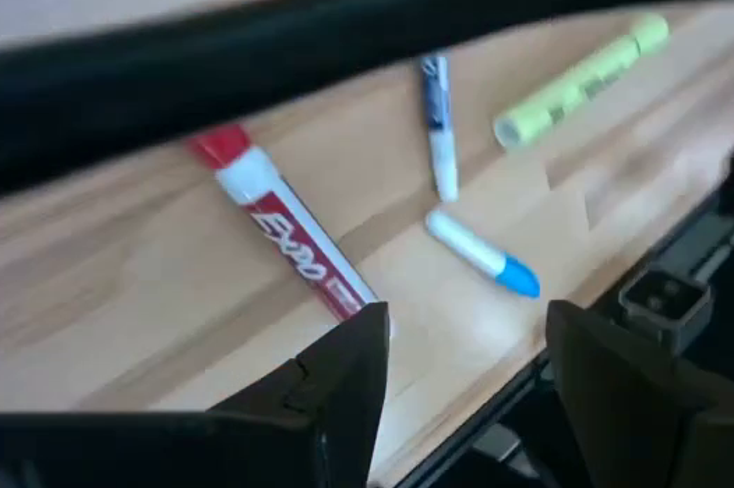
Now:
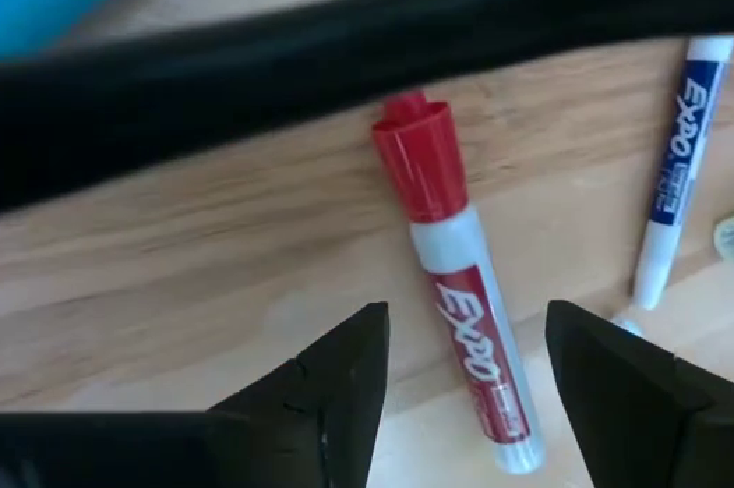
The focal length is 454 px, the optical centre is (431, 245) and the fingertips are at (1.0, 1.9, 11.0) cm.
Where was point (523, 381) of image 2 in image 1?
[355, 275]
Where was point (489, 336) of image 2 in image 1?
[305, 243]
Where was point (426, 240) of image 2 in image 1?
[227, 181]
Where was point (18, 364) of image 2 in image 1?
out of view
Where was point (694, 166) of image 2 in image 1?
[443, 81]
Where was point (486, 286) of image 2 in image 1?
[287, 205]
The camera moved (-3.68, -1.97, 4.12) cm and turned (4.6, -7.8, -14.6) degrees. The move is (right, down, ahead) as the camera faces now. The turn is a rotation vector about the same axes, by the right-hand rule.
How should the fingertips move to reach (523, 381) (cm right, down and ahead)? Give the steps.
Match in image 1: (355, 275)
Lens distortion: small
Corrected for the turn = (355, 275) rotated by (-4.6, 7.8, 14.6) degrees = (407, 299)
Parallax in x = 407 - 523 = -116 px
Pixels from centre = 407 - 431 = -24 px
Depth = (focal length * move right - pixels from centre * move ahead) / parallax = (454 * (-3.68) - (-24) * 4.12) / (-116) = (-1670.72 - (-98.88)) / (-116) = -1571.84 / (-116) = 13.6 cm
Right of the camera = (x - centre x) * depth / focal length = (523 - 431) * 13.6 / 454 = 2.8 cm
Down from the camera = (y - centre y) * depth / focal length = (381 - 245) * 13.6 / 454 = 4.1 cm
Offset = (right, down, depth) - fingertips = (2.8, 4.1, 13.6) - (1.0, 1.9, 11.0) = (1.8, 2.2, 2.6) cm
If I closed now, would that point be between the fingertips? no
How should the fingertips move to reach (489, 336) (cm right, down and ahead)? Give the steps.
Match in image 1: (305, 243)
Lens distortion: small
Corrected for the turn = (305, 243) rotated by (-4.6, 7.8, 14.6) degrees = (369, 256)
Parallax in x = 369 - 489 = -120 px
Pixels from centre = 369 - 431 = -62 px
Depth = (focal length * move right - pixels from centre * move ahead) / parallax = (454 * (-3.68) - (-62) * 4.12) / (-120) = (-1670.72 - (-255.44)) / (-120) = -1415.28 / (-120) = 11.8 cm
Right of the camera = (x - centre x) * depth / focal length = (489 - 431) * 11.8 / 454 = 1.5 cm
Down from the camera = (y - centre y) * depth / focal length = (336 - 245) * 11.8 / 454 = 2.4 cm
Offset = (right, down, depth) - fingertips = (1.5, 2.4, 11.8) - (1.0, 1.9, 11.0) = (0.5, 0.5, 0.8) cm
If I closed now, would that point be between the fingertips? maybe
